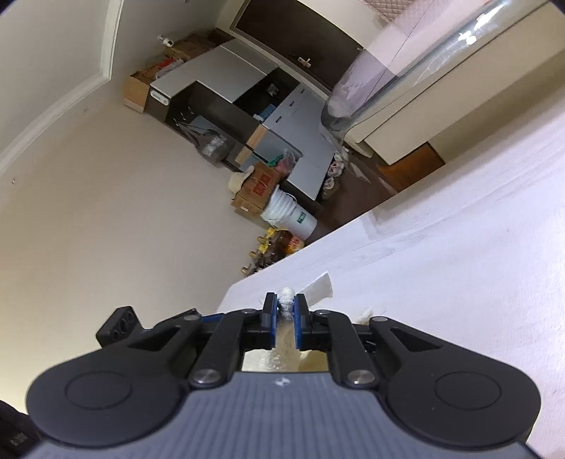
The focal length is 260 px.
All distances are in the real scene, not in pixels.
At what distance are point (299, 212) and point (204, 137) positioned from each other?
1123 mm

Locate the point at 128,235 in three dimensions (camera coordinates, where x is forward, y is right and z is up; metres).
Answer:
(1.769, -1.189, 0.031)

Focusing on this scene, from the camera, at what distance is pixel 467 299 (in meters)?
0.108

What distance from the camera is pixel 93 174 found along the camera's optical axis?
1.725m

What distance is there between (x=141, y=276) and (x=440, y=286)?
1.985 m

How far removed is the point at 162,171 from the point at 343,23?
1.816 meters

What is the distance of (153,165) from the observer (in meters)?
2.032

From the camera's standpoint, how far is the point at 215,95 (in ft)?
7.185

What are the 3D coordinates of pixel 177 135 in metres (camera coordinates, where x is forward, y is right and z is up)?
(2.228, -1.011, 0.991)

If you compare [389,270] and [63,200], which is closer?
[389,270]

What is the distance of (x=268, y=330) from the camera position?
0.092 metres

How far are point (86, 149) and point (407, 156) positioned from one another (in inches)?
98.10

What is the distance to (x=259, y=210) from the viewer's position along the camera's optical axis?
2.106 m

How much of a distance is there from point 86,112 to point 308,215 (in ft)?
7.643

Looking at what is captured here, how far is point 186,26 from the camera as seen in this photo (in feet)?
6.747

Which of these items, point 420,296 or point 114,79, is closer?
point 420,296

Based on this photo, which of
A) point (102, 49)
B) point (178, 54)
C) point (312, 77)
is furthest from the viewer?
point (312, 77)

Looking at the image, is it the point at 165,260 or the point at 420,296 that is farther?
the point at 165,260

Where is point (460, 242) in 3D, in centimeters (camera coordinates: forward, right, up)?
(13.2, 10.6, -0.2)

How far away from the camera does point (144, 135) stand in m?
2.057

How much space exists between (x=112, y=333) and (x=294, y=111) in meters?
2.748

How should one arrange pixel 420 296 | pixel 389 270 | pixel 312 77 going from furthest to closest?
1. pixel 312 77
2. pixel 389 270
3. pixel 420 296

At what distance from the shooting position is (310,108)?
9.012 feet
